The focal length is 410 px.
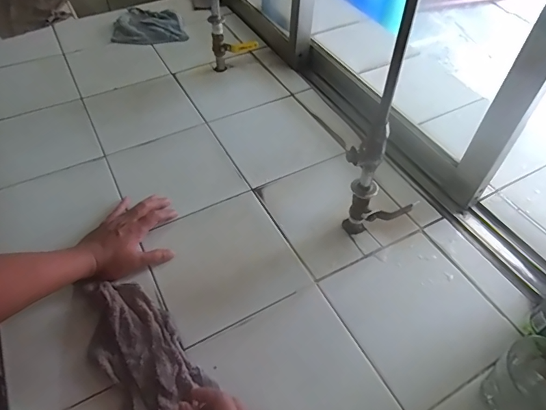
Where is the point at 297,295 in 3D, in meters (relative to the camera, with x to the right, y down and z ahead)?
(0.034, 0.127, 0.582)

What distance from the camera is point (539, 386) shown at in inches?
19.53

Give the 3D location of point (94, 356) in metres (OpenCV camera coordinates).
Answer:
(-0.222, 0.187, 0.516)

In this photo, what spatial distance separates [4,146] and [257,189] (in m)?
0.506

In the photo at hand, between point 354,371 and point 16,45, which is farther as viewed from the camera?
point 16,45

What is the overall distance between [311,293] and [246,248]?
120 millimetres

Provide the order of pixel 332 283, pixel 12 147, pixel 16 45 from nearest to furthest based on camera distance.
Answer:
1. pixel 332 283
2. pixel 12 147
3. pixel 16 45

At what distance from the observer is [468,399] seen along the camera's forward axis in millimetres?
505

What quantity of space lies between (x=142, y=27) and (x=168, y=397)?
0.932 meters

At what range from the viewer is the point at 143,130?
0.800m

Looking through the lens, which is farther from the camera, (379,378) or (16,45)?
(16,45)

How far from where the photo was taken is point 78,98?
893 millimetres

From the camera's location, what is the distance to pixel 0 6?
3.697ft

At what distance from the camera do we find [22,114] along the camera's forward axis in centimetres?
84.4

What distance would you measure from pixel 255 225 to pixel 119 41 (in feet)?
2.240

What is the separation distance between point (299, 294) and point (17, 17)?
1.110 m

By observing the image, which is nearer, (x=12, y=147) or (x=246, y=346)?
(x=246, y=346)

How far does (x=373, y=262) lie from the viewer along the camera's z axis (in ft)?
2.052

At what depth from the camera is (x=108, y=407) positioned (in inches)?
19.25

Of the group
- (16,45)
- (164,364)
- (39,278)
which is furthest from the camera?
(16,45)

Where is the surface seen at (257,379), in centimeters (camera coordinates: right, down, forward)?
(-1.9, 21.4, 51.5)

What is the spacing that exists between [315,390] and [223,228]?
272mm

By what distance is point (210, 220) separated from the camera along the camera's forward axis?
2.191ft
